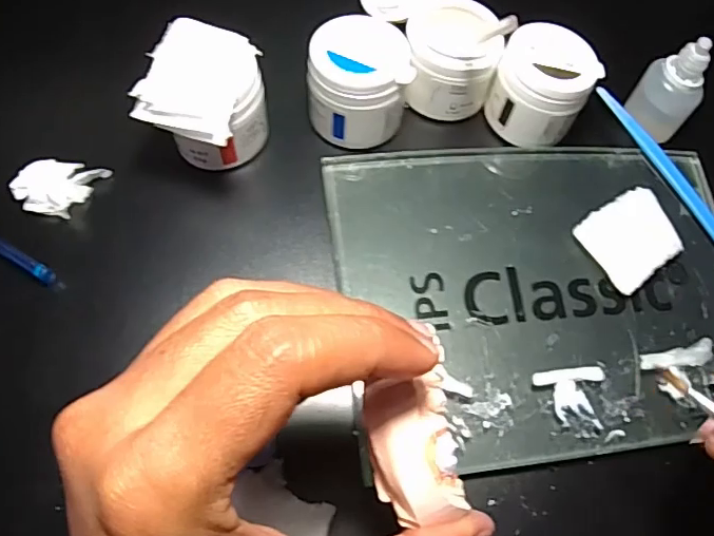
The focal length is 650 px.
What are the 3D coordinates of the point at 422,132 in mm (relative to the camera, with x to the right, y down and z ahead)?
(33, -71, 329)

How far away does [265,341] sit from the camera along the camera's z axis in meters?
0.133

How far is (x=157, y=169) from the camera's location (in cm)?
31.1

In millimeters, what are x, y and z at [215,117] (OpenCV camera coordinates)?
(-56, -63, 255)

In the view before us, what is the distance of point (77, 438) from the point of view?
0.450 ft

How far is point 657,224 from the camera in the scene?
0.290 m

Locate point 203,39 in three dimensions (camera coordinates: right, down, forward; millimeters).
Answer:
(-64, -102, 264)

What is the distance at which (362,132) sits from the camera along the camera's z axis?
29.6 centimetres

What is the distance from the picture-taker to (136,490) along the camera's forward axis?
123mm

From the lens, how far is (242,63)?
265 mm

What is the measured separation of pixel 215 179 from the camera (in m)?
0.309

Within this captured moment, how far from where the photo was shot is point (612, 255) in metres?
0.287
